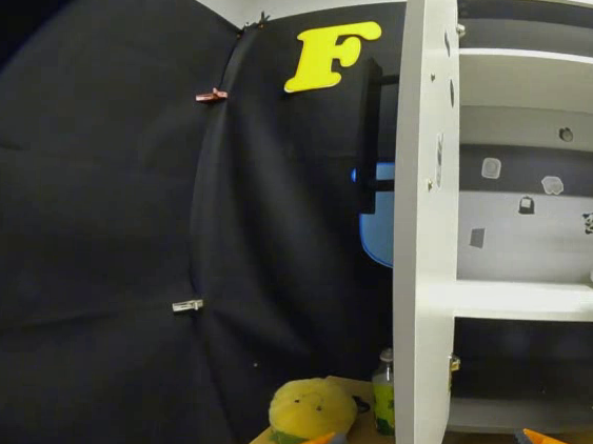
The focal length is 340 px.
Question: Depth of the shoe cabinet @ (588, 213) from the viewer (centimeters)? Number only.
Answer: 49.7

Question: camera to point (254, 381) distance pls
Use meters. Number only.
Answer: 0.950

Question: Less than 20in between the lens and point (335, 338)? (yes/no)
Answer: no

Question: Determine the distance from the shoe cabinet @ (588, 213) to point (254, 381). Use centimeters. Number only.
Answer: 105.4

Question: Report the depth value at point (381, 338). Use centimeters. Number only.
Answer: 80.0

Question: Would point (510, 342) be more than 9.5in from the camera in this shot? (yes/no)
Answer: yes

